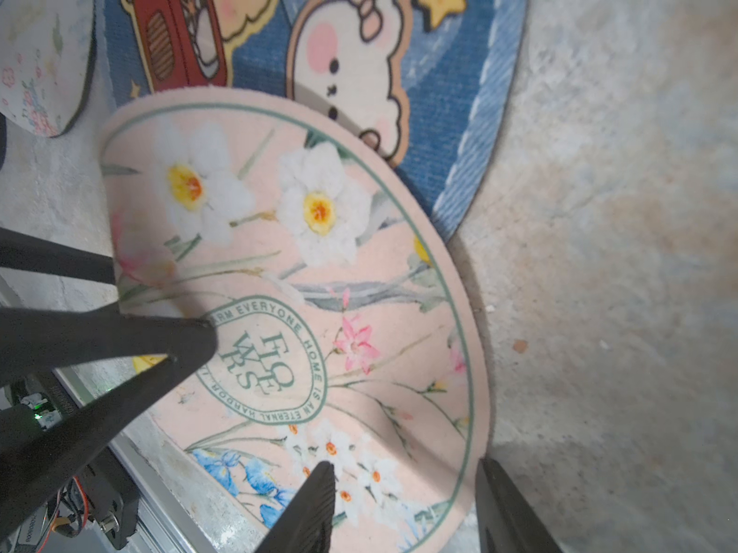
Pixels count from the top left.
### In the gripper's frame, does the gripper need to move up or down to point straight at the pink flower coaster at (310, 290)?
Up

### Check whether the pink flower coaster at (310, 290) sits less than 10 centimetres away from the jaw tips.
Yes

